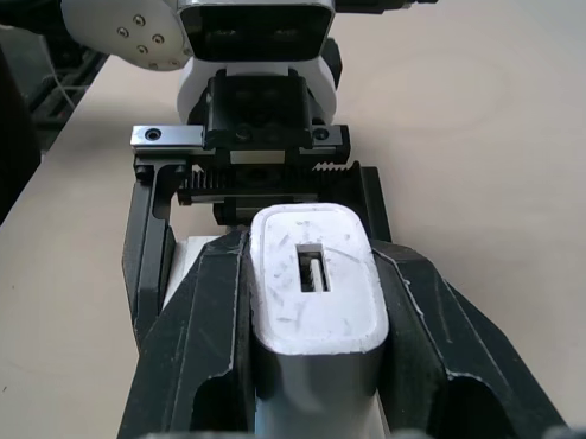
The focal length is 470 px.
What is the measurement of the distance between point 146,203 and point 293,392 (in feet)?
0.318

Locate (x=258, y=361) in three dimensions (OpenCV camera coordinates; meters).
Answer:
(-0.006, 0.022, 0.074)

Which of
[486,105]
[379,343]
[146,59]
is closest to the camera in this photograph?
[379,343]

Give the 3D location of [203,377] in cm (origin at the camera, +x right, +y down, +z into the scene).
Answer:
(-1.1, 2.0, 5.8)

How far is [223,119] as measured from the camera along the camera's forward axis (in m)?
0.153

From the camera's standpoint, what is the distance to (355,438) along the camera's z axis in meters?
0.082

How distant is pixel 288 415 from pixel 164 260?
0.075m

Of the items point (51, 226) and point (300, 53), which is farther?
point (51, 226)

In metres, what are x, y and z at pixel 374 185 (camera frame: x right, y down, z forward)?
(0.028, -0.012, 0.163)

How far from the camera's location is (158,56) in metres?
0.227

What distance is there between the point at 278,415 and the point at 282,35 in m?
0.105

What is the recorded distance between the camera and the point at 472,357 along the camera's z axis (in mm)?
63

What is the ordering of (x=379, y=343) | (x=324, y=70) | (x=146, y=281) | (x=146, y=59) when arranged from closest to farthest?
(x=379, y=343) < (x=146, y=281) < (x=324, y=70) < (x=146, y=59)

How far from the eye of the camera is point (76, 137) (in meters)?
0.273

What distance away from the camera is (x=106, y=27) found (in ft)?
0.710

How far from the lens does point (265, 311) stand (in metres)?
0.075

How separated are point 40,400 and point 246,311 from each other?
0.372 feet

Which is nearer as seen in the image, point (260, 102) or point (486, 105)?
point (260, 102)

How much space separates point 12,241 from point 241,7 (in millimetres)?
155

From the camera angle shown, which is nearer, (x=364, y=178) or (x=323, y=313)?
(x=323, y=313)

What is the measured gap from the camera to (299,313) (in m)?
0.074

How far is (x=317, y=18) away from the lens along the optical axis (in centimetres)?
12.6

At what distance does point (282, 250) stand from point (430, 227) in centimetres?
14.8
